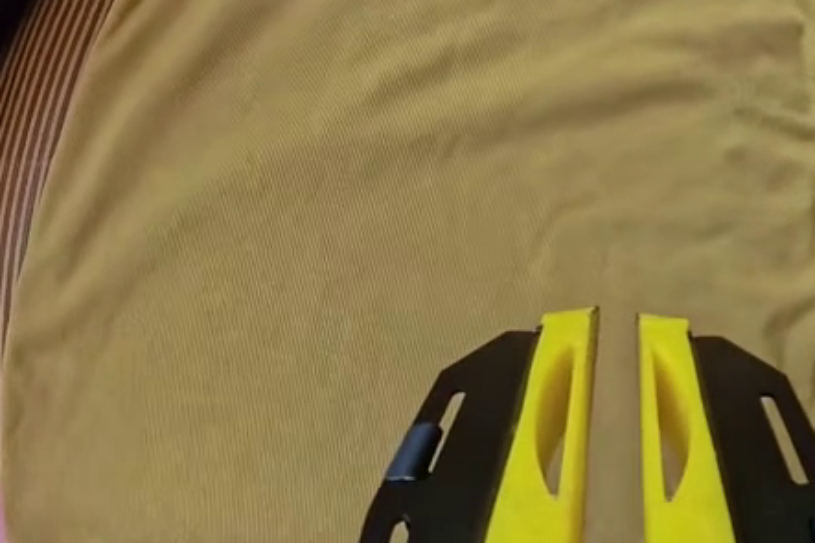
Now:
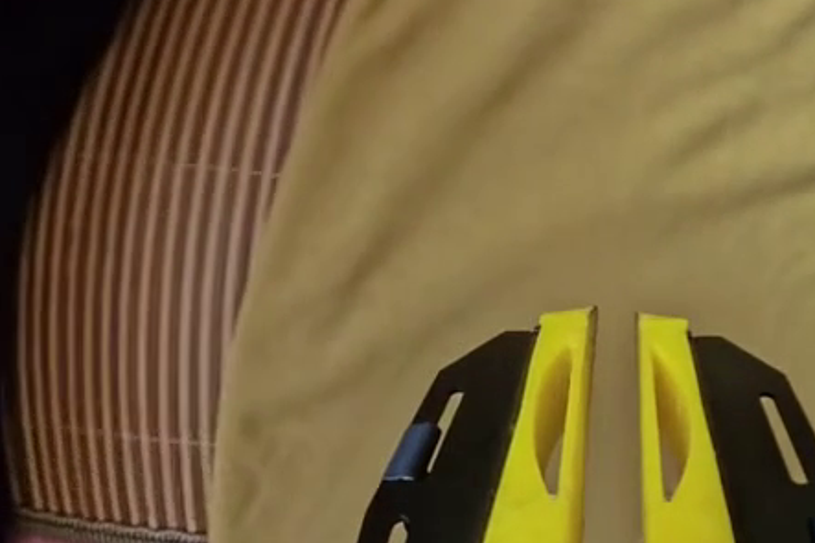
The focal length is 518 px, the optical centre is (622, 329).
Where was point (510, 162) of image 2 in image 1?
[205, 126]
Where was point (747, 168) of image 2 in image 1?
[487, 100]
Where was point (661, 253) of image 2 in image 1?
[362, 197]
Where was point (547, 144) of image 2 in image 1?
[239, 105]
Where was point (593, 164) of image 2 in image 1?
[284, 116]
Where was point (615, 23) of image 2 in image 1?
out of view
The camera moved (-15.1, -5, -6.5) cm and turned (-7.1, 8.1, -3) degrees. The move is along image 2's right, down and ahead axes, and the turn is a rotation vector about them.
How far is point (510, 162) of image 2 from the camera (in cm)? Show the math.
Match in image 1: (205, 126)
Lens distortion: too large to triangulate
Depth by eye ≈ 19.6 cm
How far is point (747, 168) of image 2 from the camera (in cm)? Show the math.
Match in image 1: (487, 100)
Lens distortion: too large to triangulate
Depth by eye ≈ 26.0 cm
